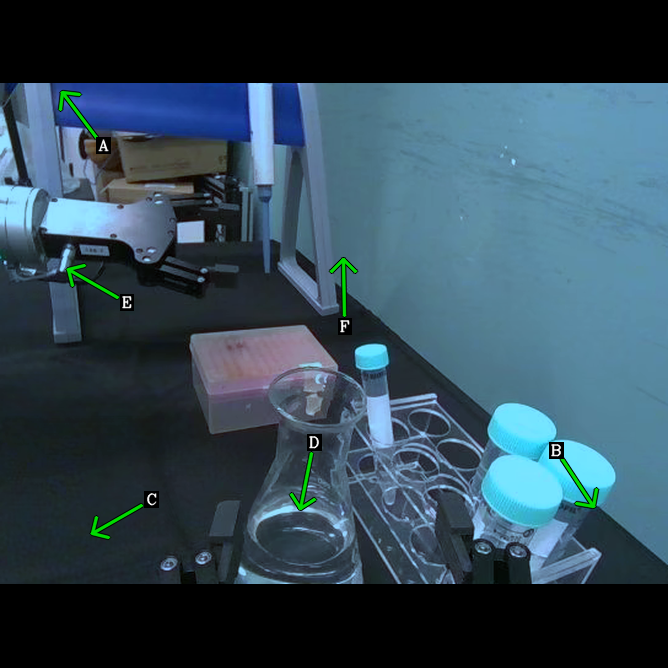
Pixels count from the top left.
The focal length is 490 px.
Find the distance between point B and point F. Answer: 1.062 m
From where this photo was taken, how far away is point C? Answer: 0.306 m
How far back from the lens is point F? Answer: 1.255 m
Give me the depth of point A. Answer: 0.450 m
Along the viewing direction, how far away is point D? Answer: 0.230 m
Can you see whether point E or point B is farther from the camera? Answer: Point E
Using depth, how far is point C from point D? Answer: 0.167 m
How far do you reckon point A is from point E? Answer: 0.216 m
